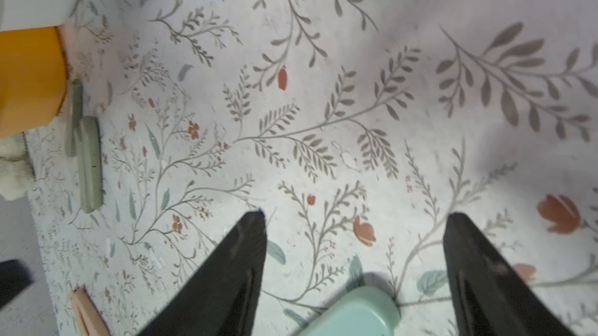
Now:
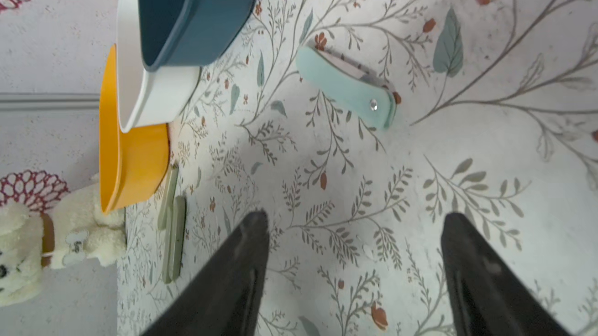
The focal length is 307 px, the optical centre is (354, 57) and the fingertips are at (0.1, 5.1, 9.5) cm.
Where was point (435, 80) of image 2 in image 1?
out of view
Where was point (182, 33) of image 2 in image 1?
out of view
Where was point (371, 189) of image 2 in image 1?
[355, 83]
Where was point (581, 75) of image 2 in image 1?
out of view
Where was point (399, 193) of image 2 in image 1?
[398, 84]
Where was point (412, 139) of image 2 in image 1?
[422, 6]
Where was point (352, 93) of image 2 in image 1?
out of view
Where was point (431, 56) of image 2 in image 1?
out of view
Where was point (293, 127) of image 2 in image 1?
[233, 12]
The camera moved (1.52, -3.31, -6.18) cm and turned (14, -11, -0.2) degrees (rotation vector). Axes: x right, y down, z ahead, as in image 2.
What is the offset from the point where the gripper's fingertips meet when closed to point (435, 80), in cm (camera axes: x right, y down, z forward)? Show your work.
Match in image 1: out of view, so can't triangulate
Estimated depth ≈ 16.6 cm
Right of the camera = (x - centre x) * depth / focal length = (435 - 354) * 16.6 / 307 = 4.4 cm
Down from the camera = (y - centre y) * depth / focal length = (80 - 57) * 16.6 / 307 = 1.2 cm
Offset = (right, down, depth) - fingertips = (4.4, 1.2, 16.6) - (0.1, 5.1, 9.5) = (4.3, -3.9, 7.1) cm
Between the fingers? no
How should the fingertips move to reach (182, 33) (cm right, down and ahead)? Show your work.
Match in image 1: out of view, so can't triangulate
Estimated depth ≈ 28.4 cm
Right of the camera ≈ -15.9 cm
Down from the camera ≈ -2.0 cm
Offset = (right, down, depth) - fingertips = (-15.9, -2.0, 28.4) - (0.1, 5.1, 9.5) = (-16.0, -7.1, 18.9) cm
Between the fingers? no
